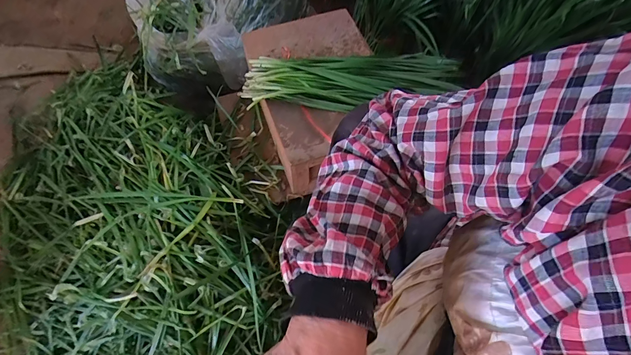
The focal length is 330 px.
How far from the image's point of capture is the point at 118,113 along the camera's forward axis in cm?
73.6

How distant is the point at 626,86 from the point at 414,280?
1.011ft

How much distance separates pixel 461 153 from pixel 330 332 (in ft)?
0.55

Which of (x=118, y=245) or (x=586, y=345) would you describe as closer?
(x=586, y=345)

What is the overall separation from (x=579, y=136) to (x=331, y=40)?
0.65m

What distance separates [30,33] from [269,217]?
1.04 m

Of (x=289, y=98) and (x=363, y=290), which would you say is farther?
(x=289, y=98)

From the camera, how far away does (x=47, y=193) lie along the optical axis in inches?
28.22

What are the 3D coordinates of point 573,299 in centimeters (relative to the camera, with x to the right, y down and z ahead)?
(14.3, 6.8, 18.3)

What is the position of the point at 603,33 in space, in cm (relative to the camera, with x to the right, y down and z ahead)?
(56.8, -28.3, 64.9)

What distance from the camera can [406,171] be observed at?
296 mm

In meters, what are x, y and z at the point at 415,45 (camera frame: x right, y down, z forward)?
(0.280, -0.370, 0.924)

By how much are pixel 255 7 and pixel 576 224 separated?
2.937 ft

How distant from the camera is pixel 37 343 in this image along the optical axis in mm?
684

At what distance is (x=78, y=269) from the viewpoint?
67.7cm

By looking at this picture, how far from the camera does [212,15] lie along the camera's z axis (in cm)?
79.2

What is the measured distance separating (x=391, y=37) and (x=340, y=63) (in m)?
0.35

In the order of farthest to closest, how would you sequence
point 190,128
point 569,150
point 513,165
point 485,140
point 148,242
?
point 190,128
point 148,242
point 485,140
point 513,165
point 569,150

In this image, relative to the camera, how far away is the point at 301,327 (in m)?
0.23

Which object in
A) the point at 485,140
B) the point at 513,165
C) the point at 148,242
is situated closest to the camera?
the point at 513,165

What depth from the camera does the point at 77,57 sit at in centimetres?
103.8

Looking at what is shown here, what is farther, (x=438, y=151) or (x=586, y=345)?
(x=438, y=151)

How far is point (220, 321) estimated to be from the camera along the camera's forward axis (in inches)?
25.21
